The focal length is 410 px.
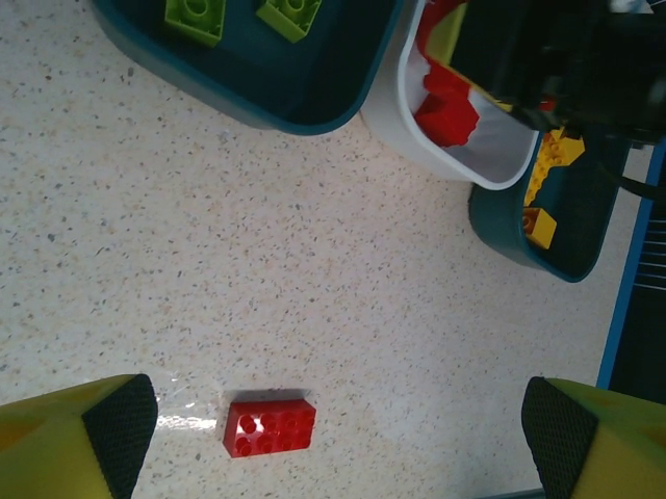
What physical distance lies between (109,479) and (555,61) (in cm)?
25.0

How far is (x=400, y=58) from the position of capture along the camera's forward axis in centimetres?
26.0

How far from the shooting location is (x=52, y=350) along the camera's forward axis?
0.229m

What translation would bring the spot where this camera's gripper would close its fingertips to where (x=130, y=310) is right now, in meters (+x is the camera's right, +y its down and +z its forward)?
(-0.127, 0.004, 0.156)

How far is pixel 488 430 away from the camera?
47.4 cm

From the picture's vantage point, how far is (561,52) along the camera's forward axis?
20.0 centimetres

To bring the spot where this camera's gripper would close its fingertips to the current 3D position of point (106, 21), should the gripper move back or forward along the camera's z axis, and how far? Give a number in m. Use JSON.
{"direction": "forward", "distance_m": 0.086}

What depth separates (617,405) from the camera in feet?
0.240

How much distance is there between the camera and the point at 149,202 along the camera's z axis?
0.249 metres

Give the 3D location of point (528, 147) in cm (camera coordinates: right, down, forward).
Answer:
(16.9, -8.8, 34.8)

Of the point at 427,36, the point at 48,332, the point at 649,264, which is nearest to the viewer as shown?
the point at 48,332

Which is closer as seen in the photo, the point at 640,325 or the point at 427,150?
the point at 427,150

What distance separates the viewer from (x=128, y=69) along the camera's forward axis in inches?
9.23

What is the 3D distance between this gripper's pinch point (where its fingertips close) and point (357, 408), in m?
0.287

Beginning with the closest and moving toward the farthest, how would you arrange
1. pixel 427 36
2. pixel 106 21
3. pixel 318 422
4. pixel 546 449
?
pixel 546 449
pixel 106 21
pixel 427 36
pixel 318 422

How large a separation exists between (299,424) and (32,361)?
17.7 centimetres

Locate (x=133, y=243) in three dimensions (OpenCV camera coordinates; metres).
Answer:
(-0.122, -0.003, 0.246)

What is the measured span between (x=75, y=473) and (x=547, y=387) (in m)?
0.089

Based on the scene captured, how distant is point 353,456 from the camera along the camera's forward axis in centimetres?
36.3

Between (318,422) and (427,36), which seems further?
(318,422)

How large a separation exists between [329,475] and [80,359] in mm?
227

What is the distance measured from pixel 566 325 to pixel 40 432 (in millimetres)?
612

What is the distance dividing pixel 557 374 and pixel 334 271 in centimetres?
40.6

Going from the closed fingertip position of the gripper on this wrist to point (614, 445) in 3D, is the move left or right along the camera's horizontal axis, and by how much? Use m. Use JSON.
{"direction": "right", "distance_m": 0.044}

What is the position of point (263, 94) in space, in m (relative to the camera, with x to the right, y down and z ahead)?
(-0.047, -0.106, 0.276)

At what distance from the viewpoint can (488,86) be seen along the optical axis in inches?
8.87
